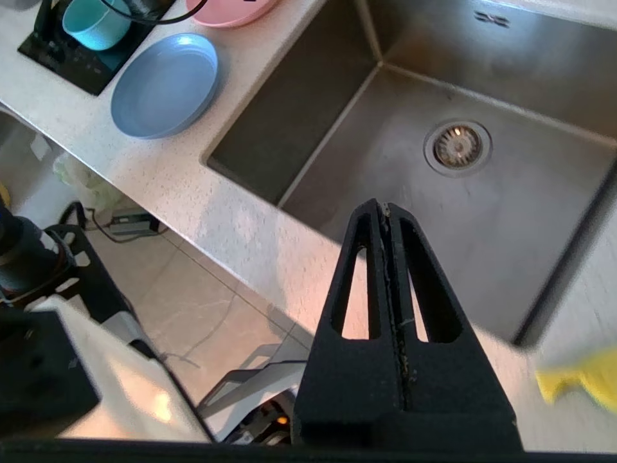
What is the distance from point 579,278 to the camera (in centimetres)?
39.6

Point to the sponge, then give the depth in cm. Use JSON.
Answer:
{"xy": [611, 382], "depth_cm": 34.0}

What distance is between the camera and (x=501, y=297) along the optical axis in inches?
24.32

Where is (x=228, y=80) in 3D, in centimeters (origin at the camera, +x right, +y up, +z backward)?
(-12.9, 24.8, -69.4)

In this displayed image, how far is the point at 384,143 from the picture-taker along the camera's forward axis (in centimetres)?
78.5

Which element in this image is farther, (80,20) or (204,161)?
(80,20)

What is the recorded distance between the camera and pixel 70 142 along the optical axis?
77.7cm

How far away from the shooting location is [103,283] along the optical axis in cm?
62.8

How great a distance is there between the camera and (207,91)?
2.273 ft

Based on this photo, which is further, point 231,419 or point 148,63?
point 231,419

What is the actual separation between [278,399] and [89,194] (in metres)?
1.370

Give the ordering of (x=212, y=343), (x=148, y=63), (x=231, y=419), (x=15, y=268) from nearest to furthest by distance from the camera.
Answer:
(x=15, y=268) < (x=148, y=63) < (x=231, y=419) < (x=212, y=343)

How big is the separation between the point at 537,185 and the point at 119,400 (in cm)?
65.0

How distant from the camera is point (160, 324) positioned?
1752 mm

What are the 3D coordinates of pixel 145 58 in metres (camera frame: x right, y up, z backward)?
(-0.290, 0.311, -0.770)

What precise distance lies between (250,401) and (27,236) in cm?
76.3

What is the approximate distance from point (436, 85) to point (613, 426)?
2.097ft

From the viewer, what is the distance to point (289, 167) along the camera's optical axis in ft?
2.616
